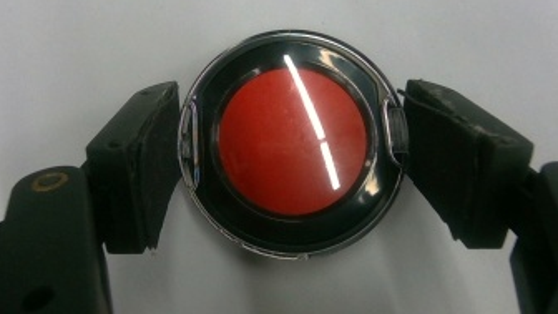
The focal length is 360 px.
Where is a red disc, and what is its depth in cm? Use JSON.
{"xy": [291, 125], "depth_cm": 8.4}
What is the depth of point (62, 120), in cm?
10.6
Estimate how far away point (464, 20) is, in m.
0.11
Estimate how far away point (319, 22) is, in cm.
11.2
